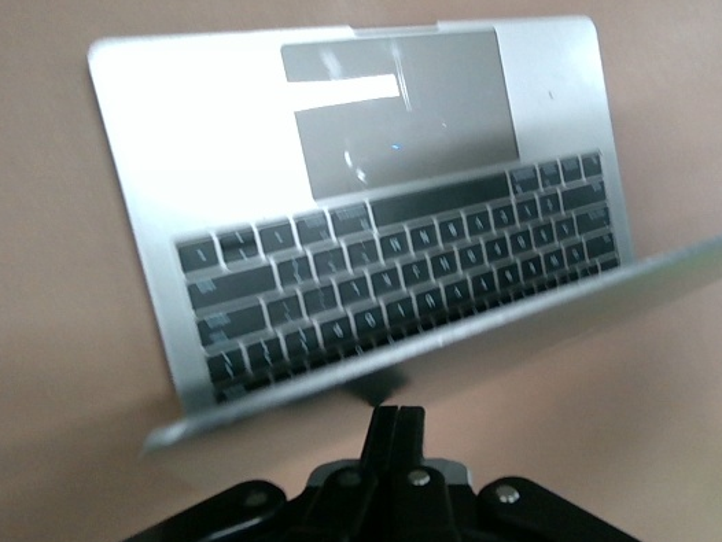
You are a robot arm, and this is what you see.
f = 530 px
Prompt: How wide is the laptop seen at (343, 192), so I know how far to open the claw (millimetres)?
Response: 172 mm

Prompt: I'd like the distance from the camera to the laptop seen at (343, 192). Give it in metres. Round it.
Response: 0.28 m

